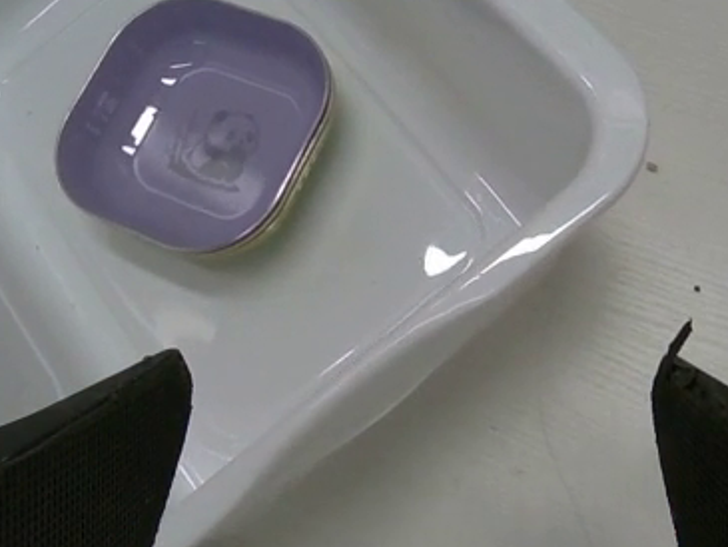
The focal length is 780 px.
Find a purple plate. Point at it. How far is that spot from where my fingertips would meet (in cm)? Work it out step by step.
Where the fingertips would meet: at (418, 372), depth ≈ 14.9 cm
Purple plate: at (192, 134), depth ≈ 46.4 cm
Ahead = object depth − fingertip depth = 46.4 − 14.9 = 31.5 cm
Right of the fingertips ≈ -14.8 cm
Down from the fingertips ≈ -10.6 cm
Distance = √(ahead² + right² + down²) = √(31.5² + (-14.8)² + (-10.6)²) = 36.4 cm
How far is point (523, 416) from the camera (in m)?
0.41
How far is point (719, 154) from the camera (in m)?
0.43
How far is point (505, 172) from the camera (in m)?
0.43
